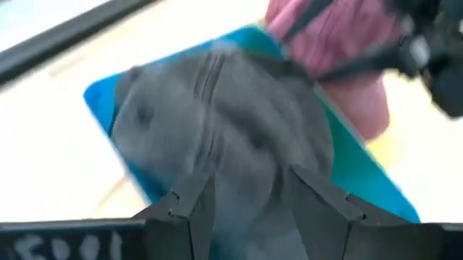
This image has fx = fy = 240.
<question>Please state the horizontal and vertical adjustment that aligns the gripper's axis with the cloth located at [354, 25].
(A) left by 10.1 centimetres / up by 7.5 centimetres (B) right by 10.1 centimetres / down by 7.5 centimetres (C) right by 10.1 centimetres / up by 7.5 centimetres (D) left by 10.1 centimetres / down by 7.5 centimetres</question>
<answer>C</answer>
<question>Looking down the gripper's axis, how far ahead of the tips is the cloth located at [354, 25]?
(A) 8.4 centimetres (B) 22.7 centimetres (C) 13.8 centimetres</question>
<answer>C</answer>
